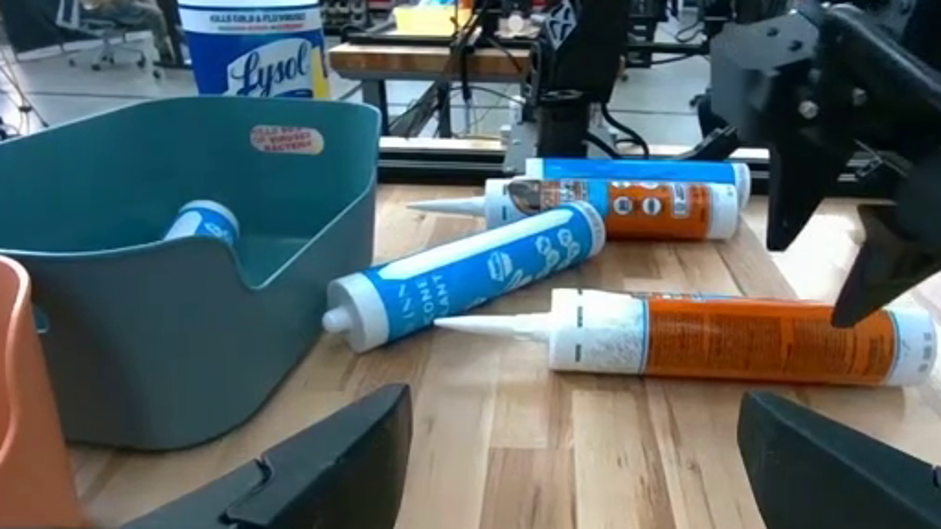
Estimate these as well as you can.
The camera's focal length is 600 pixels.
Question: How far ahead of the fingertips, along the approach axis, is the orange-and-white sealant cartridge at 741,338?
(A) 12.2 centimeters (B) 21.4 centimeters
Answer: B

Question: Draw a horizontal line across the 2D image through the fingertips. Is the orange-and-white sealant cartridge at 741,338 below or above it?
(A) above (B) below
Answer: A

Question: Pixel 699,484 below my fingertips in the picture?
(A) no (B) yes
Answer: B

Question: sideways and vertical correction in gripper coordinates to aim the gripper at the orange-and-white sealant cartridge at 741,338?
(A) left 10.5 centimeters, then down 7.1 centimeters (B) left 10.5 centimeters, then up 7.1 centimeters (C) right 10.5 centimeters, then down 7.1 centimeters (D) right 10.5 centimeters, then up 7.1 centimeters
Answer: C

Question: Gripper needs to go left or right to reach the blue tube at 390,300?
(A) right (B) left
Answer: B

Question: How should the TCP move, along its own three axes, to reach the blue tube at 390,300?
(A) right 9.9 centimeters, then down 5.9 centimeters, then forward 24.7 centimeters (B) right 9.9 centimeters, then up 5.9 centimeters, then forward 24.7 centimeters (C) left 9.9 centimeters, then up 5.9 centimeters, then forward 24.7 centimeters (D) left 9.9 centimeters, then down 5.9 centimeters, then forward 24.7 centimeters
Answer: D

